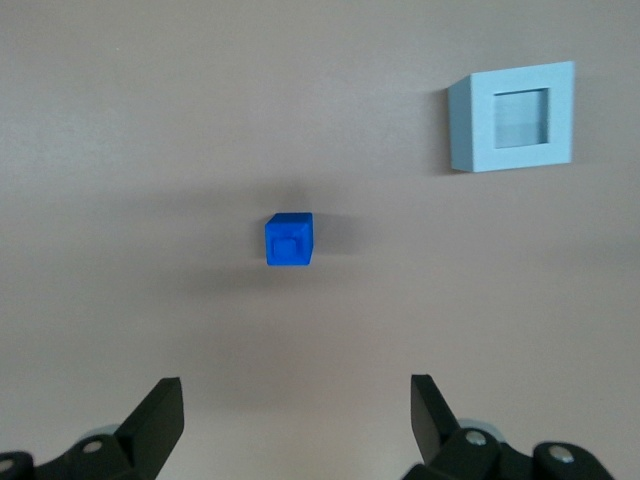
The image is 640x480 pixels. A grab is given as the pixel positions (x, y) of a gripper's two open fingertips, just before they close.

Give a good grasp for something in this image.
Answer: [[260, 241], [320, 239]]

